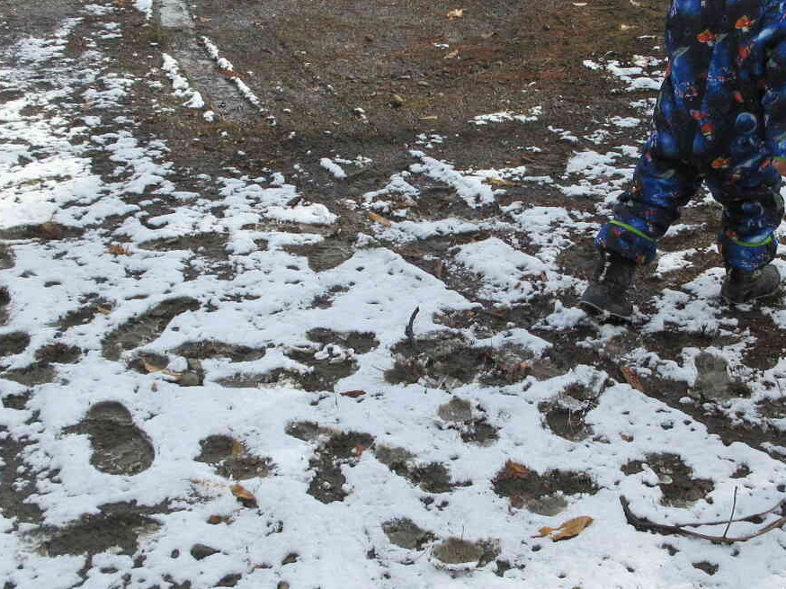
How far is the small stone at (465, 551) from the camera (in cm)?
241.4
